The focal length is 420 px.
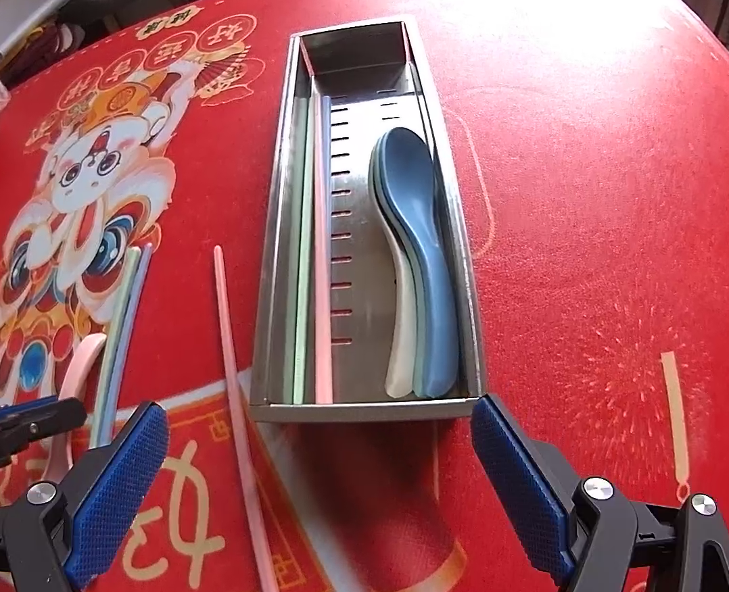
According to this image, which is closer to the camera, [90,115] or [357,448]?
[357,448]

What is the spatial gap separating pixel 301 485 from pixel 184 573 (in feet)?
0.279

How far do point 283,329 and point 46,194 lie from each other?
0.321 m

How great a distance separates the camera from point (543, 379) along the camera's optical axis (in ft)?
0.630

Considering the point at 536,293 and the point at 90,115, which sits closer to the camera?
the point at 536,293

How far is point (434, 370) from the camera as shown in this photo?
17.8 cm

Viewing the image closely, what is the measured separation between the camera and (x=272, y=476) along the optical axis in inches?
7.50

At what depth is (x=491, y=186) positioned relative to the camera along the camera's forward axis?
24.2cm

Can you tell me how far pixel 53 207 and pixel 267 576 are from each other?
0.360 metres

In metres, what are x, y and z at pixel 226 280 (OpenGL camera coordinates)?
(-0.082, 0.009, -0.241)

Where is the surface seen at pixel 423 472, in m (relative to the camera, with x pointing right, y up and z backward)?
(0.029, -0.082, -0.183)

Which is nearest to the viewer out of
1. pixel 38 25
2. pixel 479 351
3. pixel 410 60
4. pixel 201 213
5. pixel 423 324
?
pixel 479 351

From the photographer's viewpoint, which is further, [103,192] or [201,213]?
[103,192]

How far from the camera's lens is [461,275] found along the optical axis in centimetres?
17.6

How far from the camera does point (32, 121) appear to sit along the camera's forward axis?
0.398 meters

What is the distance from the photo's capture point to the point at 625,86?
0.880 ft

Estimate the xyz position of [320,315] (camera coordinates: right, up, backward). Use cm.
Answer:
(-2.2, -1.0, -21.2)

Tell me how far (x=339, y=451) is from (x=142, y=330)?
0.473 ft

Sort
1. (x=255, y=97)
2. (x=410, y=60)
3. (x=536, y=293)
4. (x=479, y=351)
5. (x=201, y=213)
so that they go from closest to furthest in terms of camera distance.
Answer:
(x=479, y=351) → (x=536, y=293) → (x=201, y=213) → (x=410, y=60) → (x=255, y=97)

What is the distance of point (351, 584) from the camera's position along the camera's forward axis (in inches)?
6.42

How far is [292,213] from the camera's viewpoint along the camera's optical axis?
22.2 cm

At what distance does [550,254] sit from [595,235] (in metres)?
0.035

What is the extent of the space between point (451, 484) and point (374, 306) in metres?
0.099
